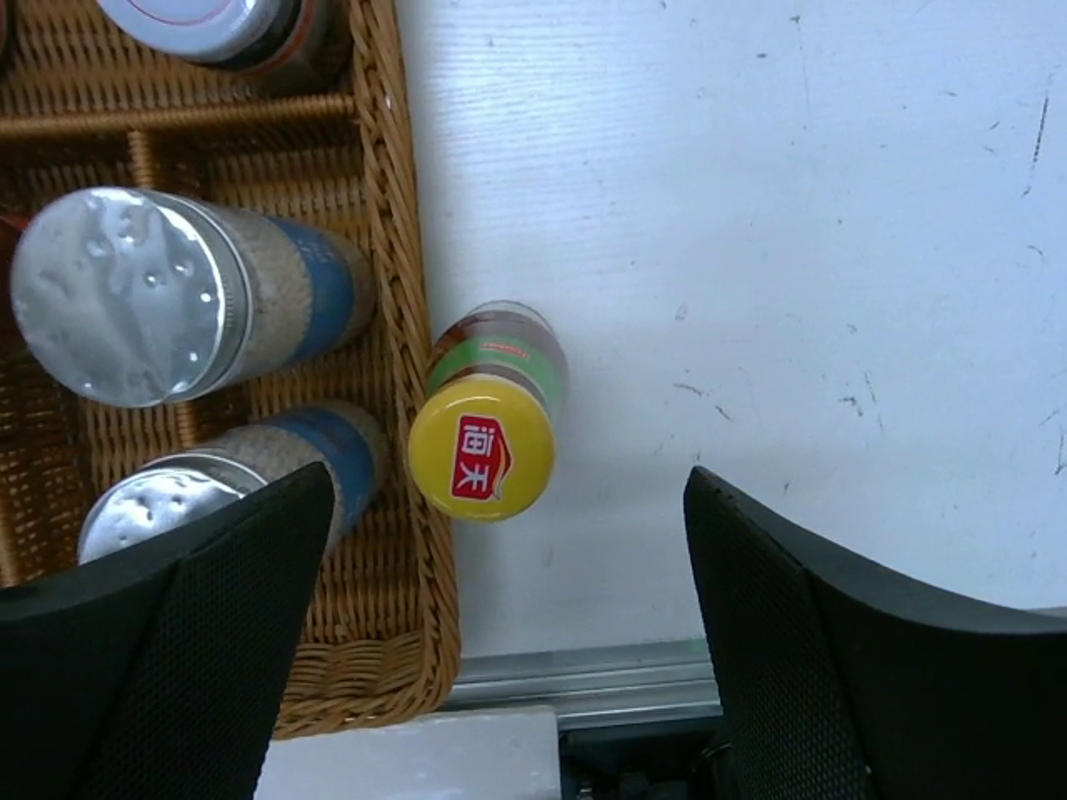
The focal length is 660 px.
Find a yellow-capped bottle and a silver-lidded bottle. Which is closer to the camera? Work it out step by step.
Yellow-capped bottle: at (484, 440), depth ≈ 14.4 cm
Silver-lidded bottle: at (154, 299), depth ≈ 16.6 cm
Comparison: 14.4 < 16.6
Closer to the camera: yellow-capped bottle
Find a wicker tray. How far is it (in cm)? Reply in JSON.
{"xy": [254, 142], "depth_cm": 28.4}
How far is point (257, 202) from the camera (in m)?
0.307
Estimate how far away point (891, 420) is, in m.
0.341
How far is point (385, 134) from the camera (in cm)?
24.9
